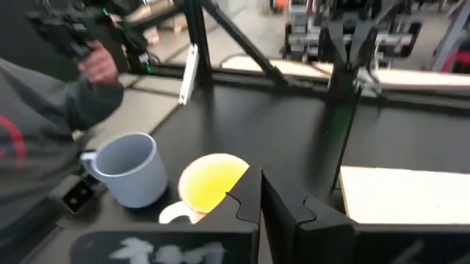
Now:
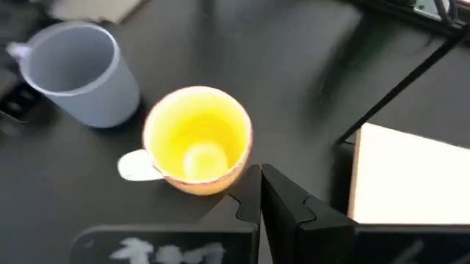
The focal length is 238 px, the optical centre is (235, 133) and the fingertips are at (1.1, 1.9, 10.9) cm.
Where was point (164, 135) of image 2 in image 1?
[195, 191]
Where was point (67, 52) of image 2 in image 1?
[120, 152]
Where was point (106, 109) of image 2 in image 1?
[141, 192]
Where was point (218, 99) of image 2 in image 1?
[231, 161]
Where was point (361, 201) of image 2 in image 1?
[353, 214]
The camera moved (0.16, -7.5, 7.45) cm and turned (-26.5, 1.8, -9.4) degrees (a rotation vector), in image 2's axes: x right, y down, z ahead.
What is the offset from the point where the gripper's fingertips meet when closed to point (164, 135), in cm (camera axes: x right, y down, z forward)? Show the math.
In image 1: (195, 191)
Lens distortion: small
With the camera's turn undone = (195, 191) rotated by (26.5, -1.8, 9.4) degrees = (187, 71)
Disparity in y = 71 − 135 = -64 px
Pixels from centre = 71 − 133 = -62 px
Depth = (focal length × move down − pixels from centre × move ahead) ÷ disparity = (238 × (-7.5) − (-62) × 7.45) ÷ (-64) = (-1785 − (-461.9)) ÷ (-64) = -1323.1 ÷ (-64) = 20.7 cm
Right of the camera = (x − centre x) × depth ÷ focal length = (164 − 235) × 20.7 ÷ 238 = -6.2 cm
Down from the camera = (y − centre y) × depth ÷ focal length = (135 − 133) × 20.7 ÷ 238 = 0.2 cm
From the fingertips = (right, down, depth) − fingertips = (-6.2, 0.2, 20.7) − (1.1, 1.9, 10.9) = (-7.3, -1.7, 9.8) cm
Between the fingers? no
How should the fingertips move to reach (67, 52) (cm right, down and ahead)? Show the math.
In image 1: (120, 152)
Lens distortion: small
With the camera's turn undone = (120, 152) rotated by (26.5, -1.8, 9.4) degrees = (107, 14)
Disparity in x = 107 − 67 = 40 px
Pixels from centre = 107 − 235 = -128 px
Depth = (focal length × move right − pixels from centre × move ahead) ÷ disparity = (238 × 0.16 − (-128) × 7.45) ÷ 40 = (38.08 − (-953.6)) ÷ 40 = 991.68 ÷ 40 = 24.8 cm
Right of the camera ≈ -17.7 cm
Down from the camera ≈ -8.5 cm
From the fingertips = (right, down, depth) − fingertips = (-17.7, -8.5, 24.8) − (1.1, 1.9, 10.9) = (-18.8, -10.4, 13.9) cm
Between the fingers? no
